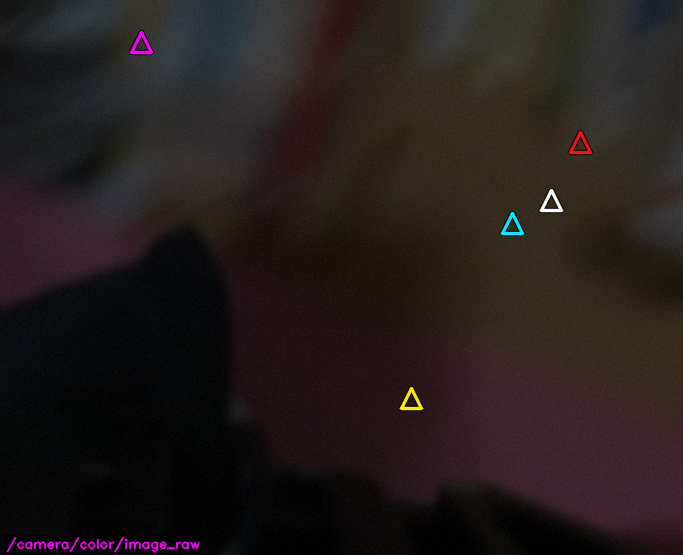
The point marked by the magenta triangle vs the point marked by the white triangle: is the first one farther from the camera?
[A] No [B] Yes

[B]

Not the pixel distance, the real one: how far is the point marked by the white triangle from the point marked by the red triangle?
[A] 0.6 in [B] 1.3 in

[B]

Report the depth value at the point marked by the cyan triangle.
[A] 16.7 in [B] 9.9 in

[B]

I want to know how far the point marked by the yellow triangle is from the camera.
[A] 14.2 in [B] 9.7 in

[B]

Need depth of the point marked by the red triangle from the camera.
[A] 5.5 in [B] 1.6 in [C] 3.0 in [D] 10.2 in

[D]

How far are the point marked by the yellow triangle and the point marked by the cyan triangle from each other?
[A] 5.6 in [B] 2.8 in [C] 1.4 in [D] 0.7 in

[B]

